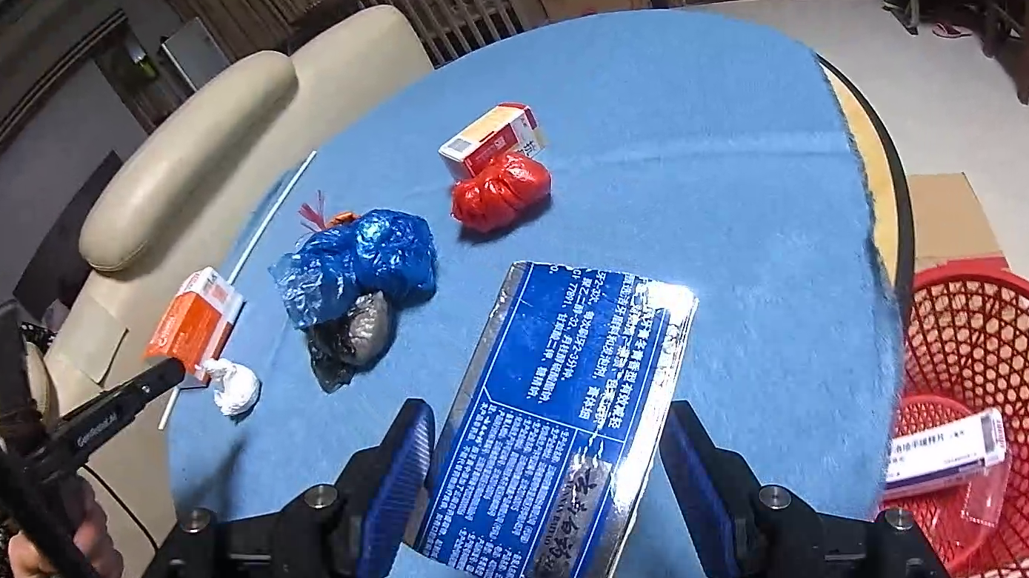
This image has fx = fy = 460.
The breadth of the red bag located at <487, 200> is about 1.8 inches.
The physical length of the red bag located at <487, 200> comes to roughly 3.0 inches.
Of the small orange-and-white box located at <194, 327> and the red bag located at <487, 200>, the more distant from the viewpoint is the small orange-and-white box.
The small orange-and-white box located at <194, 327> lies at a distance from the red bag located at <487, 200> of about 15.2 inches.
